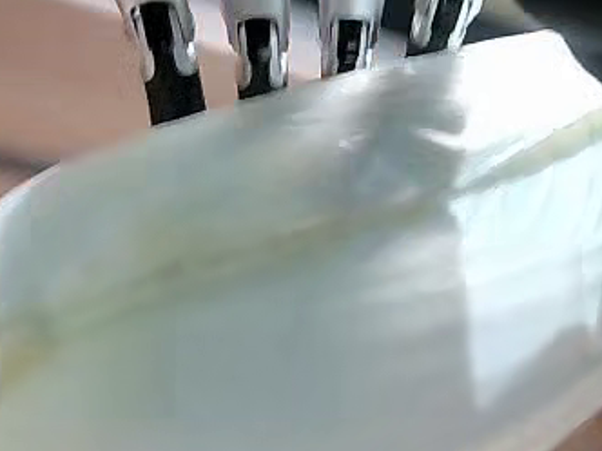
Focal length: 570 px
pixel (x=189, y=133) range from camera ... 114 mm
distance pixel (x=200, y=198) to pixel (x=189, y=133) ... 17 mm
point-to-point distance pixel (x=48, y=334)–pixel (x=289, y=100) ... 65 mm
farther from viewpoint pixel (x=48, y=334) vs pixel (x=287, y=111) ... Pixel (x=287, y=111)
sensor-to-pixel (x=573, y=374) distance ... 100 mm
real distance pixel (x=584, y=156) to pixel (x=287, y=111) ... 63 mm
